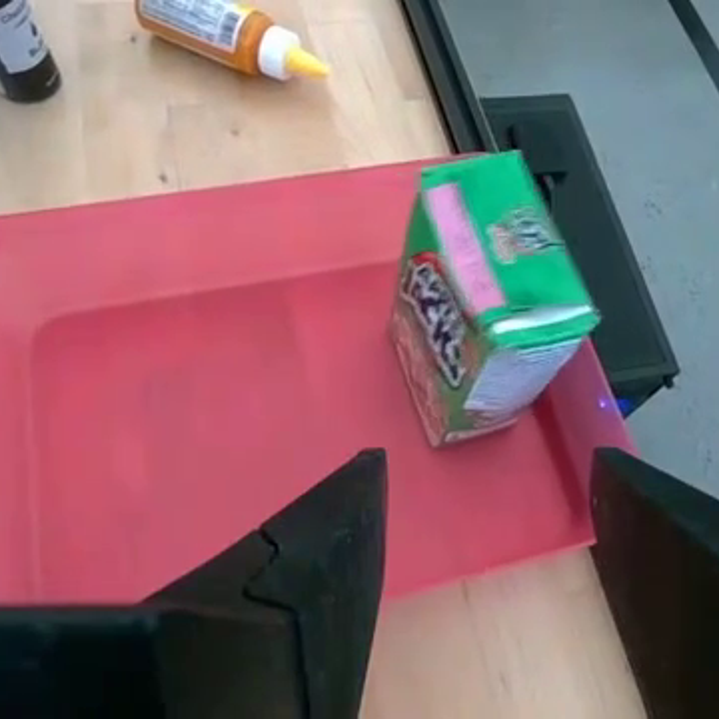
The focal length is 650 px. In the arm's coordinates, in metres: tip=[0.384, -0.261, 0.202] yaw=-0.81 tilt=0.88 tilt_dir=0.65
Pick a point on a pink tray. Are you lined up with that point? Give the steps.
Pink tray: pixel (166, 378)
Where the gripper would land if it went straight down: (387, 625)
Gap right in the picture ~ -0.112 m
Gap up in the picture ~ 0.110 m
Picture right, in the arm's axes = (cos(yaw), sin(yaw)) = (cos(-0.81), sin(-0.81)) = (0.689, -0.724)
Picture up, in the arm's axes = (-sin(yaw), cos(yaw)) = (0.724, 0.689)
Move = gap right * picture right + gap up * picture up = -0.112 * (0.689, -0.724) + 0.110 * (0.724, 0.689) = (0.002, 0.157) m
Goal = tip + move = (0.384, -0.261) + (0.002, 0.157) = (0.386, -0.104) m
Distance to move = sqrt(0.002**2 + 0.157**2) = 0.157 m
Lined up (within 0.02 m)? 0.157 >= 0.02, so no
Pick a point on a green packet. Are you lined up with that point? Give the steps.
Green packet: pixel (494, 318)
Where the gripper would land if it went straight down: (387, 625)
Gap right in the picture ~ 0.021 m
Gap up in the picture ~ 0.076 m
Picture right, in the arm's axes = (cos(yaw), sin(yaw)) = (cos(-0.81), sin(-0.81)) = (0.689, -0.724)
Picture up, in the arm's axes = (-sin(yaw), cos(yaw)) = (0.724, 0.689)
Move = gap right * picture right + gap up * picture up = 0.021 * (0.689, -0.724) + 0.076 * (0.724, 0.689) = (0.069, 0.037) m
Goal = tip + move = (0.384, -0.261) + (0.069, 0.037) = (0.453, -0.224) m
Distance to move = sqrt(0.069**2 + 0.037**2) = 0.078 m
Lined up (within 0.02 m)? 0.078 >= 0.02, so no
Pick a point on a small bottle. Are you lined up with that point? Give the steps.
Small bottle: pixel (224, 40)
Where the gripper would land if it went straight down: (387, 625)
Gap right in the picture ~ -0.108 m
Gap up in the picture ~ 0.307 m
Picture right, in the arm's axes = (cos(yaw), sin(yaw)) = (cos(-0.81), sin(-0.81)) = (0.689, -0.724)
Picture up, in the arm's axes = (-sin(yaw), cos(yaw)) = (0.724, 0.689)
Move = gap right * picture right + gap up * picture up = -0.108 * (0.689, -0.724) + 0.307 * (0.724, 0.689) = (0.148, 0.290) m
Goal = tip + move = (0.384, -0.261) + (0.148, 0.290) = (0.532, 0.029) m
Distance to move = sqrt(0.148**2 + 0.290**2) = 0.326 m
Lined up (within 0.02 m)? 0.326 >= 0.02, so no
